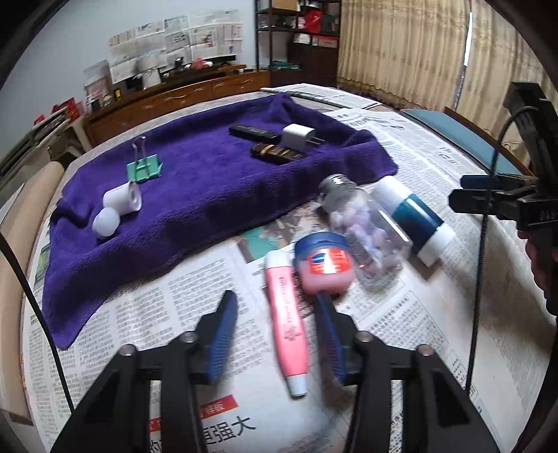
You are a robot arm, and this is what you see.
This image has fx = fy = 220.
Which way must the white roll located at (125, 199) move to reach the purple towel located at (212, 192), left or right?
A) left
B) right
B) right
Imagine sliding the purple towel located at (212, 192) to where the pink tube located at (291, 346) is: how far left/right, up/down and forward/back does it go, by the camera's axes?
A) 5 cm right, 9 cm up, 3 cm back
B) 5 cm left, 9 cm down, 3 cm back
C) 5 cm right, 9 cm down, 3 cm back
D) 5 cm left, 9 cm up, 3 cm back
C) 5 cm right, 9 cm down, 3 cm back
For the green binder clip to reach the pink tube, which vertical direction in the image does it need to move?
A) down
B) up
A) down
